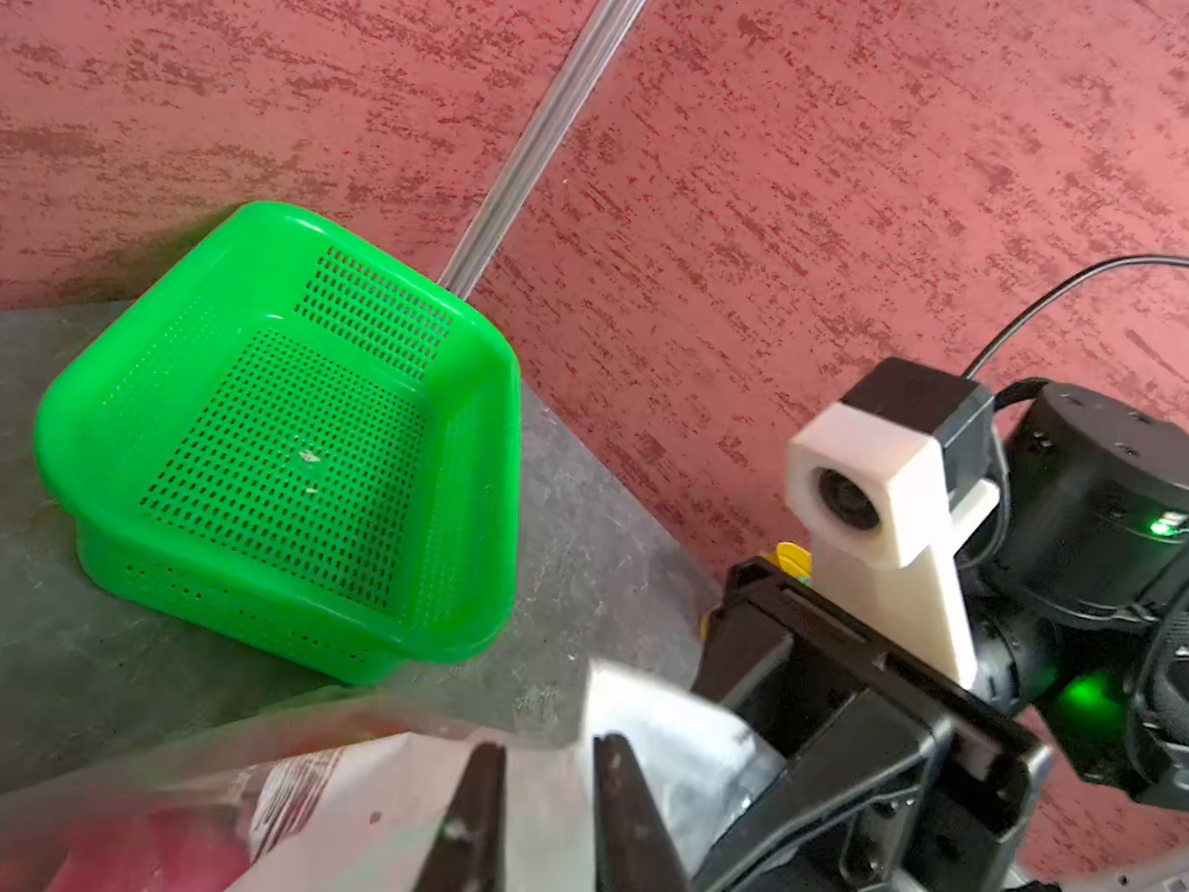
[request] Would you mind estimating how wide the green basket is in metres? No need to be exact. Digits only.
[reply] 0.27
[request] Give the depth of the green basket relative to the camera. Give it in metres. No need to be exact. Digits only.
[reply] 0.52
